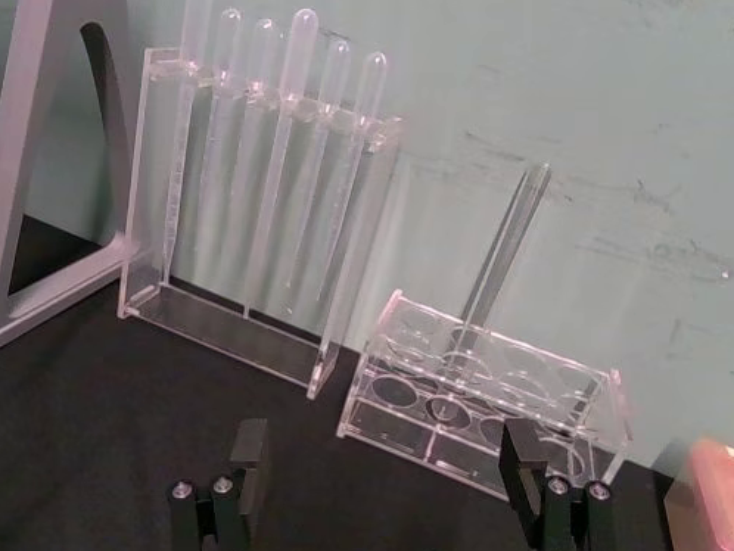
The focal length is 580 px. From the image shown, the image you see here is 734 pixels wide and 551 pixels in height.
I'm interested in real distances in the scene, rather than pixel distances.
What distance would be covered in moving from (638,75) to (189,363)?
326 mm

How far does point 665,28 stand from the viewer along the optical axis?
31.2cm

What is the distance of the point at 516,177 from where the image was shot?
1.205 ft

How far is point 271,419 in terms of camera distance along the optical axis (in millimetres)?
360

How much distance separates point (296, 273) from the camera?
443 mm

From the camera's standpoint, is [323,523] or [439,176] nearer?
[323,523]

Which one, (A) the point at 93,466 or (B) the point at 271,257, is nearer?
(A) the point at 93,466

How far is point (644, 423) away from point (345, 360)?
0.699 ft

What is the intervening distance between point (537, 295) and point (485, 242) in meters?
0.050

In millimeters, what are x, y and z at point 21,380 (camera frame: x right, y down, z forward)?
(-200, 61, 333)

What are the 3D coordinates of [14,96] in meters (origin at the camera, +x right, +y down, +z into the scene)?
(-0.193, -0.098, 0.308)

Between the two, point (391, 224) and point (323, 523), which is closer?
point (323, 523)

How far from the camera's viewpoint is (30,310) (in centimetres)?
36.8

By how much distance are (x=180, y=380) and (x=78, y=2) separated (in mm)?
229

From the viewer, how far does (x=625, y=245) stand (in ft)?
1.190

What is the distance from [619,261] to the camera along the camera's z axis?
0.367 meters

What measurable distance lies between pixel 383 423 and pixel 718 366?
0.712 ft

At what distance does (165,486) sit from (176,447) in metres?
0.028

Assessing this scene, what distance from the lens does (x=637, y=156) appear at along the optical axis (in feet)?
1.120

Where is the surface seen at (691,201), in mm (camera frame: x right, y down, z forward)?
(192, -44, 341)

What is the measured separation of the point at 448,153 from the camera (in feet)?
1.229
